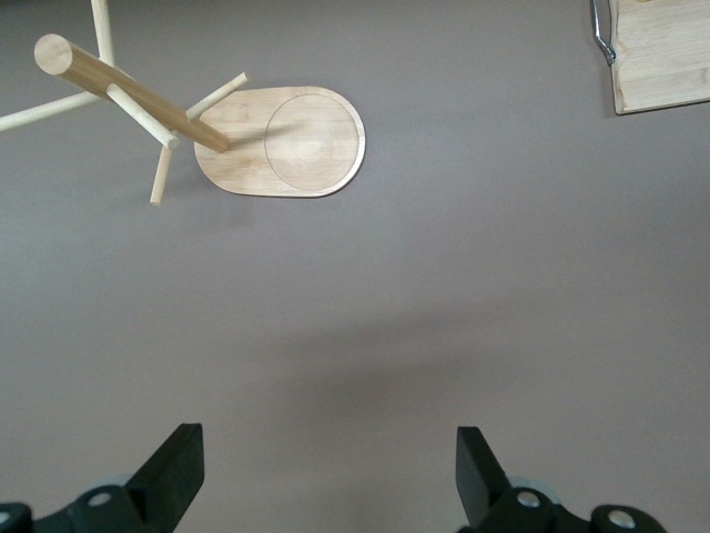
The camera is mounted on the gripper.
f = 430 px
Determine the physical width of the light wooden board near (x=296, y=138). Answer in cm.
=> 17 cm, roughly.
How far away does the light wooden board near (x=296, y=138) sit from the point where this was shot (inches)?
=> I'd estimate 21 in.
